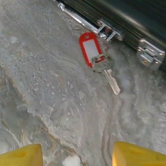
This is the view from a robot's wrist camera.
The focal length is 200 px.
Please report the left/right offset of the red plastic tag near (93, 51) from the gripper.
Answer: right: 2.2 cm
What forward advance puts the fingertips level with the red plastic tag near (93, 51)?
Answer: 16.7 cm
